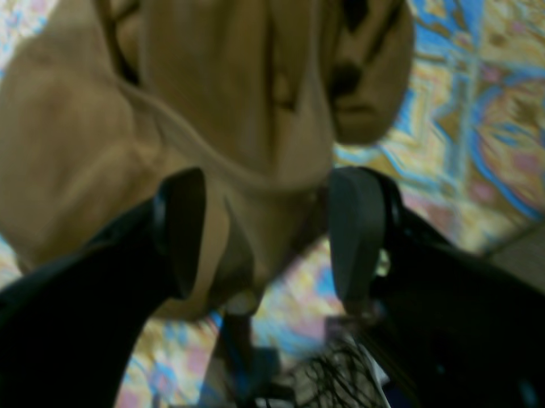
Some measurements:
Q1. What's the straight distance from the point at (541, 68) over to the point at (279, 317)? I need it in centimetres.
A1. 21.1

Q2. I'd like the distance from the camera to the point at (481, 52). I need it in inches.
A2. 7.3

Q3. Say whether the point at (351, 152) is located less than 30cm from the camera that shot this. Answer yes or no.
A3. Yes.

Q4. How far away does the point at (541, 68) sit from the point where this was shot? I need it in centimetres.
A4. 17.9

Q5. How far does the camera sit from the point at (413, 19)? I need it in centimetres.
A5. 19.1

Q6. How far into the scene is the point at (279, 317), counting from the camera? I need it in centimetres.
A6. 16.0

